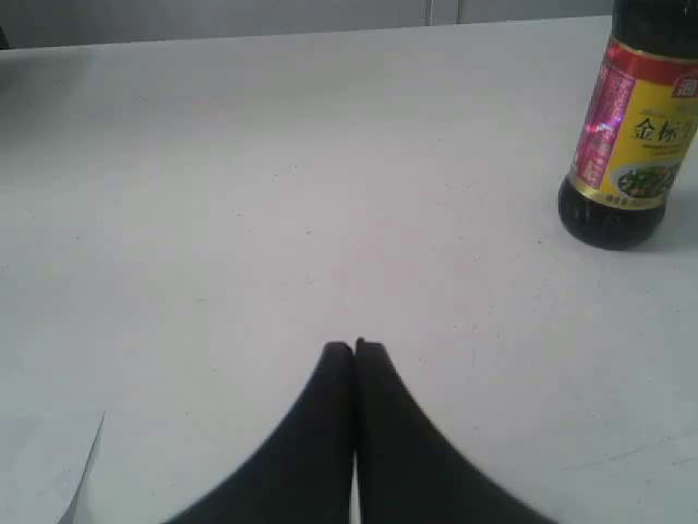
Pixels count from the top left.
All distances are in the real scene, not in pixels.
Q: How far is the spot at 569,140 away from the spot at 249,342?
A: 33.8 centimeters.
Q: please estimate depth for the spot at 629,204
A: 33.8 centimeters.
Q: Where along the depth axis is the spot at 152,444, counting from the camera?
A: 26.2 centimeters.
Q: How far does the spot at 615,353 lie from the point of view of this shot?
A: 29.9 centimeters.
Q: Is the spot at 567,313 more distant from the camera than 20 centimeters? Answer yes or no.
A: Yes.
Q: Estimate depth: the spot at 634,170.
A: 32.3 centimeters.
